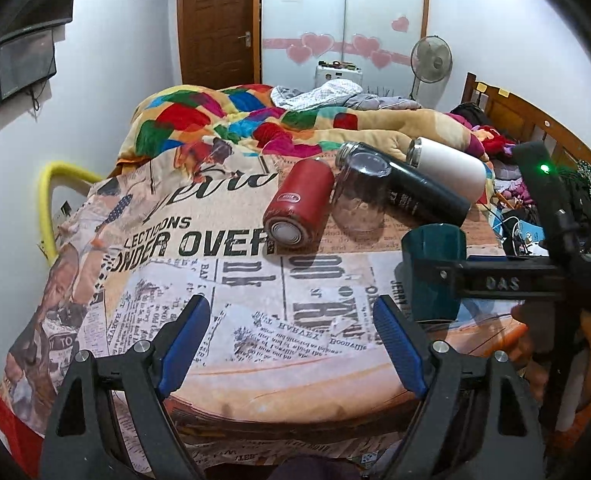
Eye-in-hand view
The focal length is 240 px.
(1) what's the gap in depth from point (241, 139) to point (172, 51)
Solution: 1054 mm.
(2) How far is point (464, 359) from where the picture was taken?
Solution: It's about 62 mm away.
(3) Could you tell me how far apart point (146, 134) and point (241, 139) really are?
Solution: I get 317 mm.
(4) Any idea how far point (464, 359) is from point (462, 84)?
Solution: Around 2070 mm.
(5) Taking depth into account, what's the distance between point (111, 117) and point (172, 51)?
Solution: They're about 1437 mm apart.
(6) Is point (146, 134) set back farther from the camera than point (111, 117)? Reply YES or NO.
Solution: NO.
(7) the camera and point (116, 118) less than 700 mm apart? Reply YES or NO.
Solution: NO.
